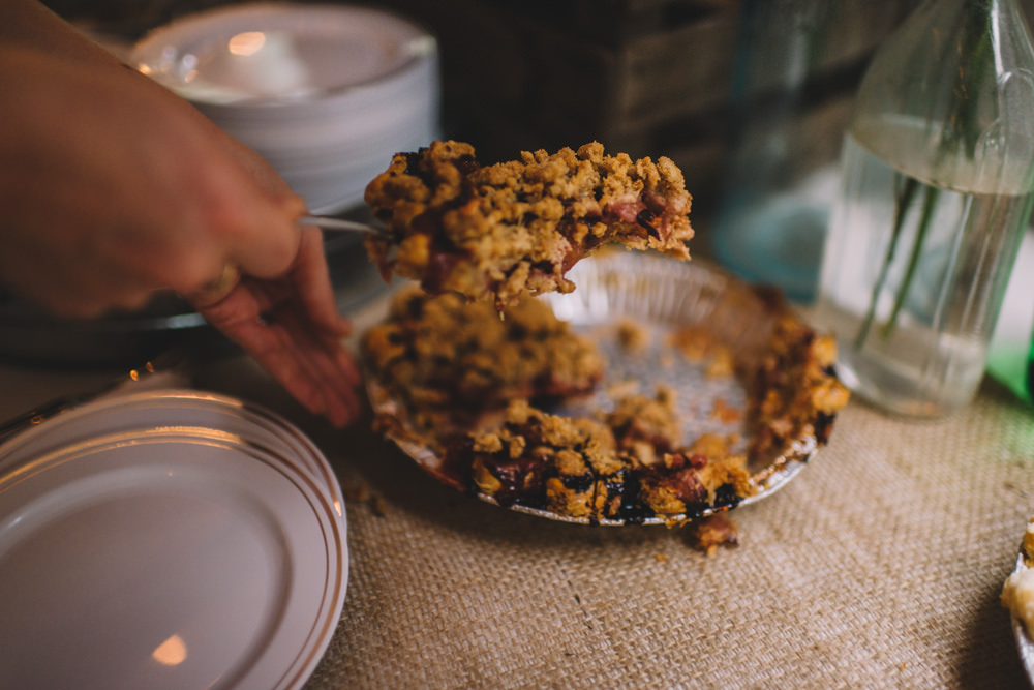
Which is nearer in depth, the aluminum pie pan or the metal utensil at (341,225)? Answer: the metal utensil
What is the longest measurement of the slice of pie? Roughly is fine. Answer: 5 in
